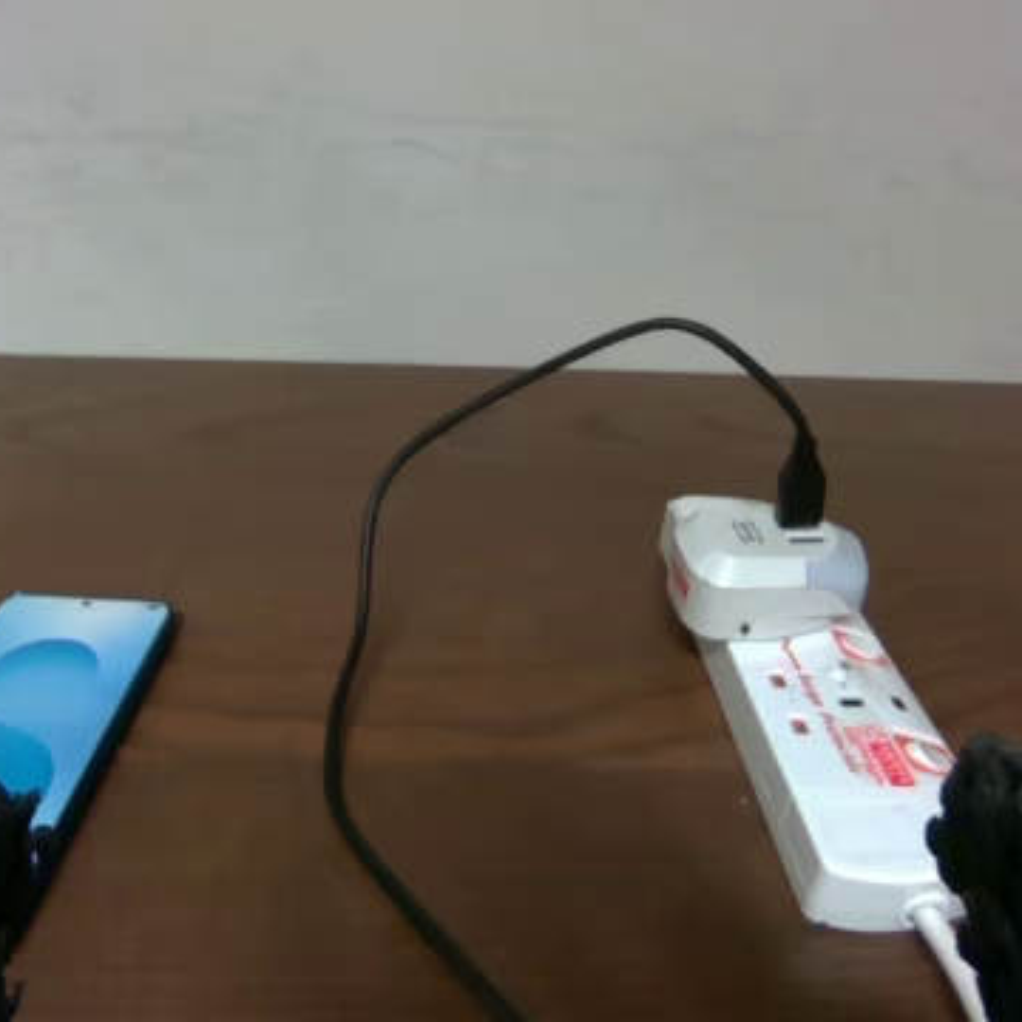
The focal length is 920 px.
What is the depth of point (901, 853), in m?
0.265
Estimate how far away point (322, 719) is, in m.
0.332
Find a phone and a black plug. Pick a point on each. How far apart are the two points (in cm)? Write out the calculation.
Phone: at (21, 719), depth ≈ 31.2 cm
Black plug: at (804, 472), depth ≈ 33.9 cm
Gap across the image ≈ 28.9 cm
Depth gap = 33.9 - 31.2 = 2.7 cm
Straight-line distance = sqrt(gap across the image^2 + depth gap^2) = sqrt(28.9^2 + 2.7^2) = 29.0 cm
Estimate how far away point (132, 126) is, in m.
0.538
